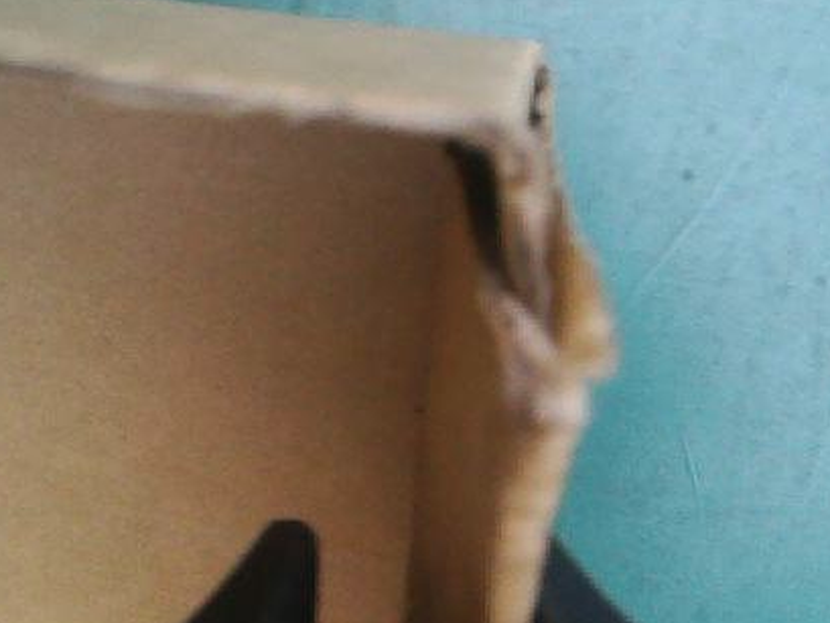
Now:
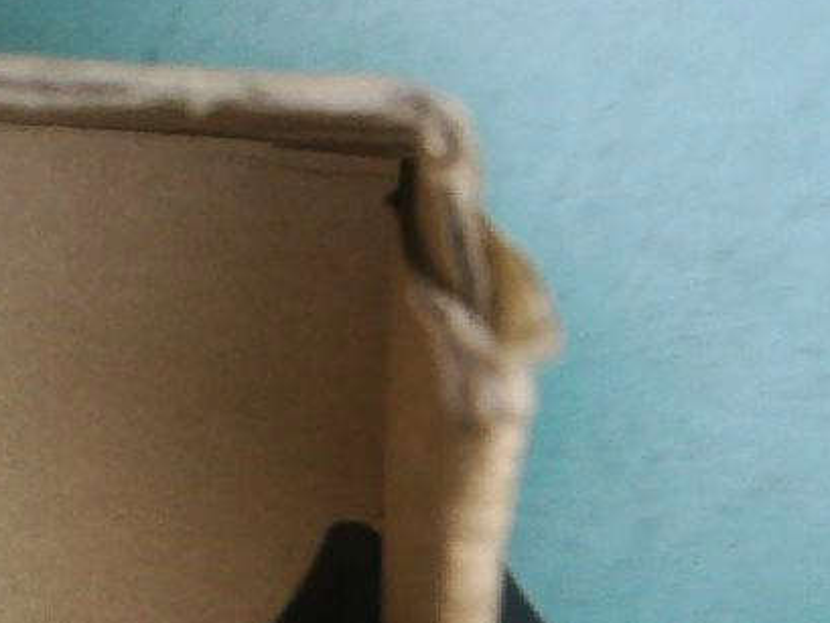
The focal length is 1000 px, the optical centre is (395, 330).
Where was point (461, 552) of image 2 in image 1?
on the gripper
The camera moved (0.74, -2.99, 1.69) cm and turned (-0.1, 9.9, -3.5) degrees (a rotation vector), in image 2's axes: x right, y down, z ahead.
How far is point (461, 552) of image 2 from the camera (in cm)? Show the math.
Match in image 1: it moves with the camera, so can't triangulate
Depth: about 11.0 cm
